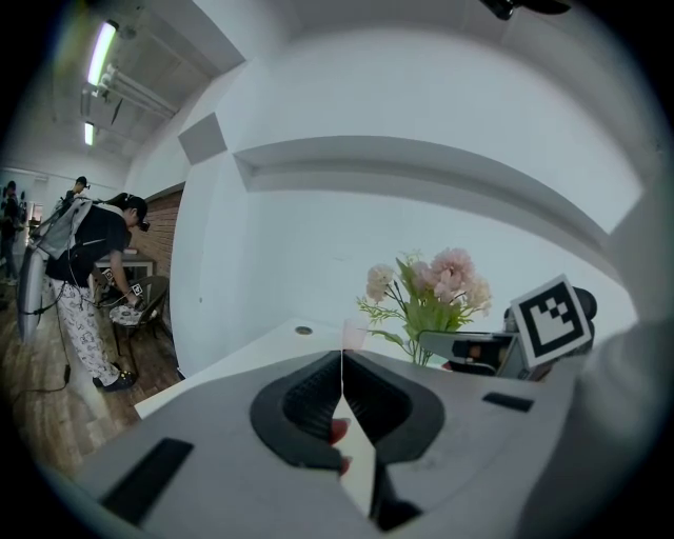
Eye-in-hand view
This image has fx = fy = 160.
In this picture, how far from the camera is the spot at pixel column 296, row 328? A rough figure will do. 579 mm
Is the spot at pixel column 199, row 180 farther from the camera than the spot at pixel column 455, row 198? yes
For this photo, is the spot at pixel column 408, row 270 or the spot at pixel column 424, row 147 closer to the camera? the spot at pixel column 408, row 270
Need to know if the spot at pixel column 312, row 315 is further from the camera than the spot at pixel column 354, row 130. yes
